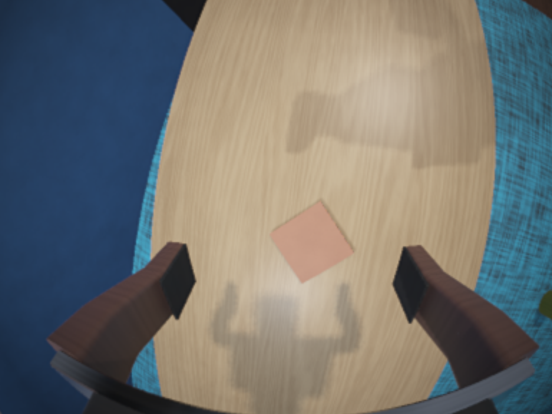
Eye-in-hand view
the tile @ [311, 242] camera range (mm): 199
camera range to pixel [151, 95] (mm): 543
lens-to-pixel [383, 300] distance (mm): 190
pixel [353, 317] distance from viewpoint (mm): 197
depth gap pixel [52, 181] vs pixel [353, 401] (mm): 159
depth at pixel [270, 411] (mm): 225
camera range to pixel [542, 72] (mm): 124
